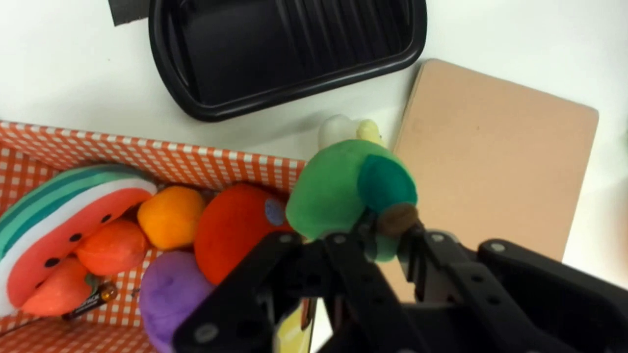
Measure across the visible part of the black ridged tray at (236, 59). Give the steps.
Actual size ≈ 23.7 cm
Edge pixels: (154, 61), (415, 61)
Apparent size = 415 - 154 = 261 px
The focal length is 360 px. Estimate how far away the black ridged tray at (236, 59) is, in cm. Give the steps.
Depth = focal length * actual size / apparent size = 360 * 23.7 / 261 = 32.7 cm
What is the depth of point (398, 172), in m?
0.155
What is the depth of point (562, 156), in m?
0.338
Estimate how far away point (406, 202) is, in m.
0.145
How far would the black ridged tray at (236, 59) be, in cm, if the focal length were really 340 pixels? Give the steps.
Depth = focal length * actual size / apparent size = 340 * 23.7 / 261 = 30.9 cm
